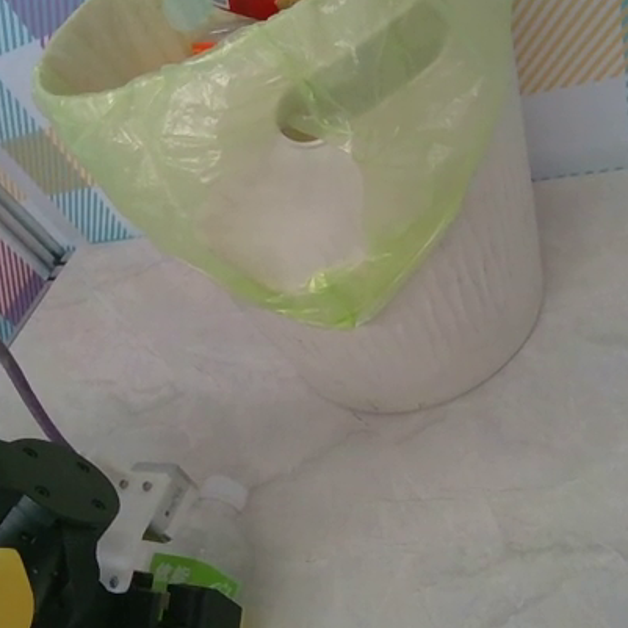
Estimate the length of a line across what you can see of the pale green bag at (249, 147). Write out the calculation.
True span: about 20.1 cm
Edge pixels: (69, 147), (486, 147)
Apparent span = 486 - 69 = 417 px
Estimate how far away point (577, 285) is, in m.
0.471
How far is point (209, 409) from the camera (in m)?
0.557
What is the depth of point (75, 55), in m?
0.374
